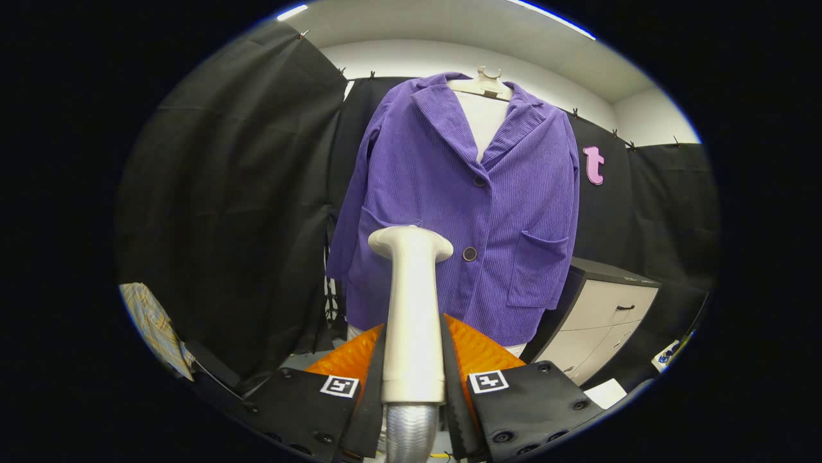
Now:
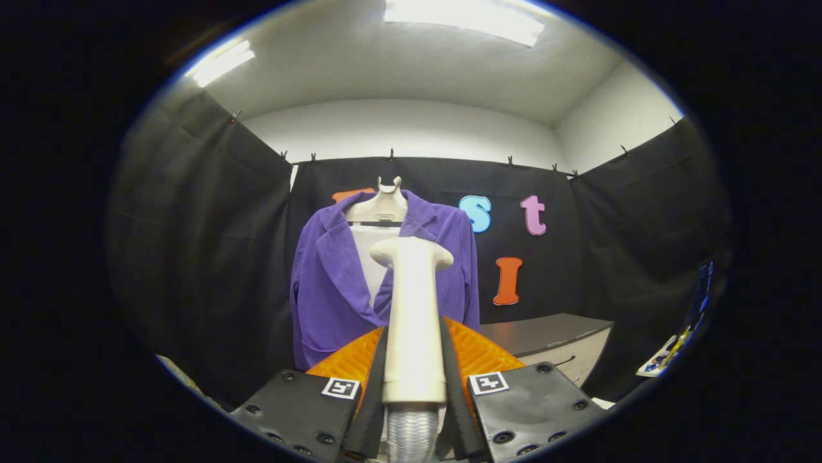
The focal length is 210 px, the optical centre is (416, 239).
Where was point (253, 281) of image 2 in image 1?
[290, 179]
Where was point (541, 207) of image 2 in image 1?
[600, 159]
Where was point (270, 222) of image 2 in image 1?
[319, 123]
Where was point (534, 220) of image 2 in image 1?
[594, 170]
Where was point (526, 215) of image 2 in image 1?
[587, 162]
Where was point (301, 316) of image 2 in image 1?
[372, 170]
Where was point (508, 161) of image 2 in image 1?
[573, 111]
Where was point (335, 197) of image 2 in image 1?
hidden
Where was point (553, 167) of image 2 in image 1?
[614, 131]
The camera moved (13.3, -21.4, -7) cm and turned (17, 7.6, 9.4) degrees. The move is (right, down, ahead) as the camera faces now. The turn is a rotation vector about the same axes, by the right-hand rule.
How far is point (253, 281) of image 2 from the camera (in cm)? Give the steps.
Same point in image 1: (290, 179)
Lens distortion: too large to triangulate
Depth by eye ≈ 80.7 cm
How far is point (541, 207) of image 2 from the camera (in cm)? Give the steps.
Same point in image 1: (600, 159)
Lens distortion: too large to triangulate
Depth by eye ≈ 123.7 cm
